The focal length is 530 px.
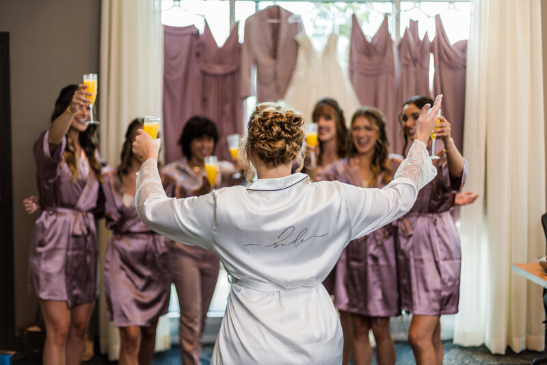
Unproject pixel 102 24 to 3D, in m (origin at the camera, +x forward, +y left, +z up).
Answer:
(3.50, 1.12, 1.04)

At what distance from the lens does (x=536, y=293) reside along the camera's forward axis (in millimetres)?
3574

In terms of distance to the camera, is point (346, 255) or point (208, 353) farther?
point (208, 353)

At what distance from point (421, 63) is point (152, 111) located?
6.09 ft

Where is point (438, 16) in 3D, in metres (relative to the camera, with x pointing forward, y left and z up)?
(3.64, -1.13, 1.14)

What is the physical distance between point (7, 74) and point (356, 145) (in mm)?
2395

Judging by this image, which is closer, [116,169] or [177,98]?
[116,169]

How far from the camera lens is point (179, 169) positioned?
3.01m

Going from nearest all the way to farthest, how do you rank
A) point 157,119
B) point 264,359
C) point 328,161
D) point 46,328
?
1. point 264,359
2. point 157,119
3. point 46,328
4. point 328,161

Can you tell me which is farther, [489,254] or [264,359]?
[489,254]

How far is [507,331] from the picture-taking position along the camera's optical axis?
143 inches

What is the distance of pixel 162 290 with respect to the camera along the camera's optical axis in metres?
2.81

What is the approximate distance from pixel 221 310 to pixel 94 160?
1.67 m

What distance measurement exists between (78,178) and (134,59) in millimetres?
1125

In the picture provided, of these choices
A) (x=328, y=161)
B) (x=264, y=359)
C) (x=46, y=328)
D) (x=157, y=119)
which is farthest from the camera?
(x=328, y=161)

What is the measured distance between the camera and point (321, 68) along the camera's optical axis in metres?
3.61

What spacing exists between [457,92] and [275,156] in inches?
101

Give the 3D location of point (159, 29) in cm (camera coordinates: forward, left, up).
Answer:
(359, 77, 104)

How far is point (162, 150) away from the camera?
131 inches

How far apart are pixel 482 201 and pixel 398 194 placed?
227 cm

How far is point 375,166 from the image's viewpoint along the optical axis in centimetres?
278

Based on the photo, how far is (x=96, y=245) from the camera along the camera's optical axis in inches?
115

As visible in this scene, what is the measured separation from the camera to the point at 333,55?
3623 mm
